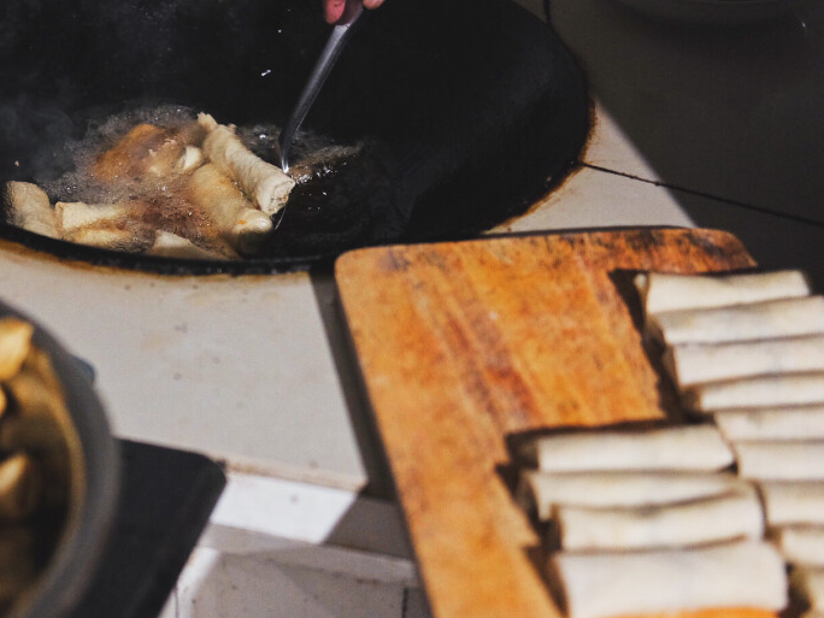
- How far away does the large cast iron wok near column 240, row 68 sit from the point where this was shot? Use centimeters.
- 122.7 cm.
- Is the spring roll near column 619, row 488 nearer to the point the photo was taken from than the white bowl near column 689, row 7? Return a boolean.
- True
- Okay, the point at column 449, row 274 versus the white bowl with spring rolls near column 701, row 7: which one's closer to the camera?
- The point at column 449, row 274.
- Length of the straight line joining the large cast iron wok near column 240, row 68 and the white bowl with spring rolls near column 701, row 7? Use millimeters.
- 420 mm.
